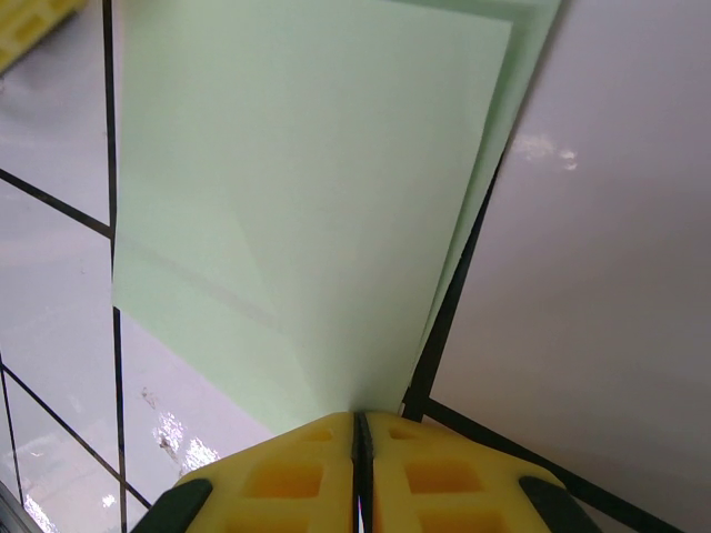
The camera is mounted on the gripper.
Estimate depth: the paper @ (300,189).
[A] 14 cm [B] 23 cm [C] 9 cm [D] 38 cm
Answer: C
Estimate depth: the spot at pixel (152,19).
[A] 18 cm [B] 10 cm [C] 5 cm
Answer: B
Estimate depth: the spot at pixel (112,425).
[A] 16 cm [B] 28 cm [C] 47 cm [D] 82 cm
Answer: A
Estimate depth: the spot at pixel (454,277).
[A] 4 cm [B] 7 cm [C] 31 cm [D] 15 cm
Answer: B
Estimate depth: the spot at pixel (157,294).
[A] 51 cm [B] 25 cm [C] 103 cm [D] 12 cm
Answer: D
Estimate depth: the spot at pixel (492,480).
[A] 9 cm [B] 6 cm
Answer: B
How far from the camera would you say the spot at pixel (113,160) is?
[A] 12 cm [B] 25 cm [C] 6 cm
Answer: A
